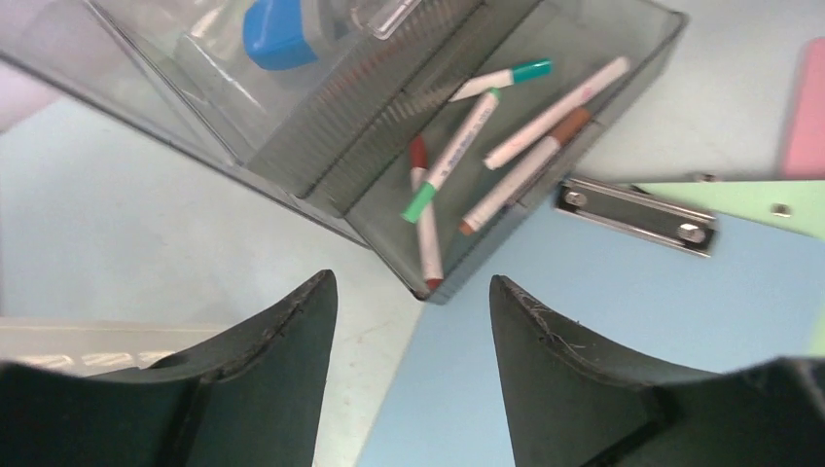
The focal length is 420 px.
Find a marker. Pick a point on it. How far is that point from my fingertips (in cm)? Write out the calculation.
Where the fingertips would meet: pixel (410, 284), depth ≈ 14.9 cm
Marker: pixel (508, 150), depth ≈ 30.4 cm
Forward = object depth - fingertip depth = 30.4 - 14.9 = 15.5 cm
Right of the fingertips ≈ 7.0 cm
Down from the fingertips ≈ -7.9 cm
Distance = √(forward² + right² + down²) = √(15.5² + 7.0² + (-7.9)²) = 18.8 cm
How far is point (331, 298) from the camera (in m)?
0.143
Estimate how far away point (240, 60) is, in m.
0.284
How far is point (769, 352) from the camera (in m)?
0.240
